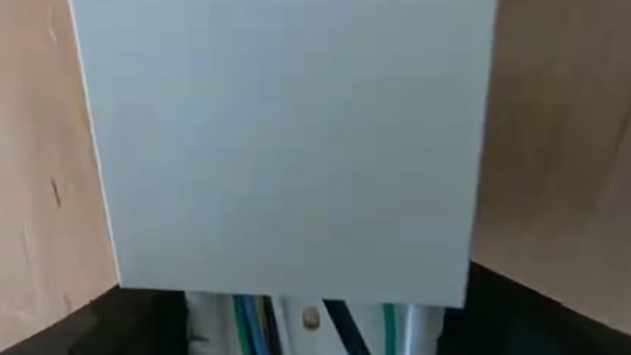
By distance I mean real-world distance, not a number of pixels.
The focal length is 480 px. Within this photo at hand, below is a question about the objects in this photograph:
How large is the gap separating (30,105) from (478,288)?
0.374 feet

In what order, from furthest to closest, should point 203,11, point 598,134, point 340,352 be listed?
1. point 598,134
2. point 340,352
3. point 203,11

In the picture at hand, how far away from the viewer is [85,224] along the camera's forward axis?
13.0cm

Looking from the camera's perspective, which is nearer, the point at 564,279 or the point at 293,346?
the point at 293,346

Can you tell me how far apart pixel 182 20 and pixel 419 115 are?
0.03m

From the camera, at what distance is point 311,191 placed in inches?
2.70

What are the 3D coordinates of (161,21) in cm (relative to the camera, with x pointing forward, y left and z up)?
(6.2, 2.0, 2.1)

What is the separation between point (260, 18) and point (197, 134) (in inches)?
0.70

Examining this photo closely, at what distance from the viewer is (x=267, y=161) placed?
0.221ft

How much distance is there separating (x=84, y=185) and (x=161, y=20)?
80 millimetres

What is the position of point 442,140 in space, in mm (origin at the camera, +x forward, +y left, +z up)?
(67, -17, 5)

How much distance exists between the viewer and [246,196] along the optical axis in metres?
0.07

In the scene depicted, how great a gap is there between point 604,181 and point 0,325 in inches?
6.96

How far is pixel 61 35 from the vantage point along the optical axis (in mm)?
112

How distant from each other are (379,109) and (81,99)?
86mm

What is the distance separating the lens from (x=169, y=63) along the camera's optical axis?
63mm

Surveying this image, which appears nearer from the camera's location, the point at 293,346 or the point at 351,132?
the point at 351,132

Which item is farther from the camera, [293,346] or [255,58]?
[293,346]

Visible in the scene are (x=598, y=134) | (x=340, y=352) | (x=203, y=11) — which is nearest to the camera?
(x=203, y=11)

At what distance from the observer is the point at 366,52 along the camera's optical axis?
0.207 ft

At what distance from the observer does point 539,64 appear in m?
0.10

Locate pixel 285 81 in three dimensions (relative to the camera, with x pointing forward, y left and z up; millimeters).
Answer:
(64, 4, 13)

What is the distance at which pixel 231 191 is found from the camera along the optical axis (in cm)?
6.9
